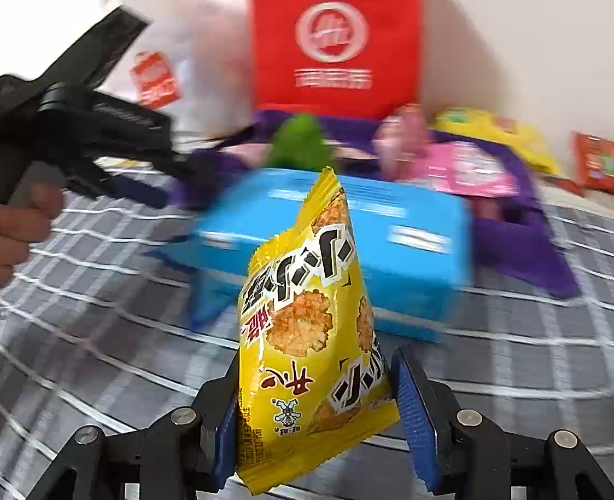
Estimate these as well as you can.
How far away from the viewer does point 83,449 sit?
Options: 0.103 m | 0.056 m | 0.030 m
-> 0.056 m
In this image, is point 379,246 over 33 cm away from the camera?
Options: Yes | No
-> No
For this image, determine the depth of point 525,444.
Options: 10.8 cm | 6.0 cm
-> 6.0 cm
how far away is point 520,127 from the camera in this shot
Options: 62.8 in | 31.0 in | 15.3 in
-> 15.3 in
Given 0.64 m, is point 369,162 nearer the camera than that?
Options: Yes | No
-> Yes
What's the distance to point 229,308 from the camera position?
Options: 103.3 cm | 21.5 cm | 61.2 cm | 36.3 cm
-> 21.5 cm
